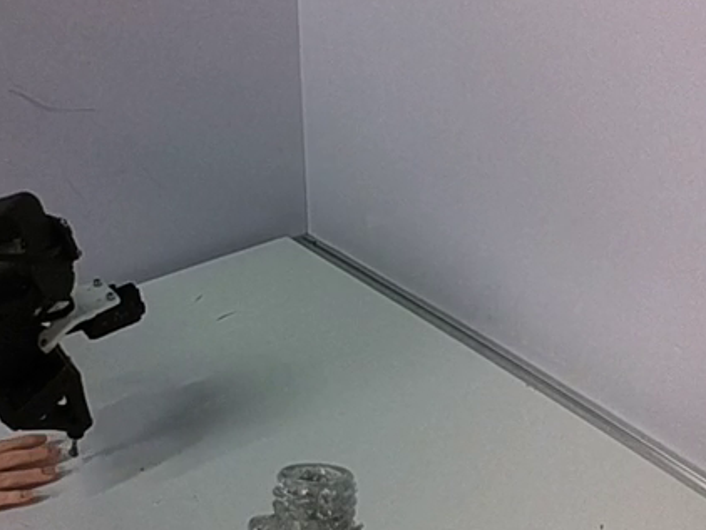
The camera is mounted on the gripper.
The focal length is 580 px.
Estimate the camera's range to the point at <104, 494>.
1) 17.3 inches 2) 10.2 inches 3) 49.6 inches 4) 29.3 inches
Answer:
1
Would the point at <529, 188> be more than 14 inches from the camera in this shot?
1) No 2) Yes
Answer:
2
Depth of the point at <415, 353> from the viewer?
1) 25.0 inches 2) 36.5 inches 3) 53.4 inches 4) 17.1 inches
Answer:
1
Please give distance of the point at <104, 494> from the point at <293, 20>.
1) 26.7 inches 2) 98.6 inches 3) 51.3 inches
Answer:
1
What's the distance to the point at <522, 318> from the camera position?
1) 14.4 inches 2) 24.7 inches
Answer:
2
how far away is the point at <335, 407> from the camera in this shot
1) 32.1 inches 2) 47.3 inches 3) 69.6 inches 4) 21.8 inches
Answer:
4
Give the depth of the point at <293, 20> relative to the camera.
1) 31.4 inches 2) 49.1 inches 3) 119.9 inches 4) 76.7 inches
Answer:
1
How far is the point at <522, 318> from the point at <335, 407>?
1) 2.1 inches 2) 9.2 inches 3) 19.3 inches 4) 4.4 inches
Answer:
2
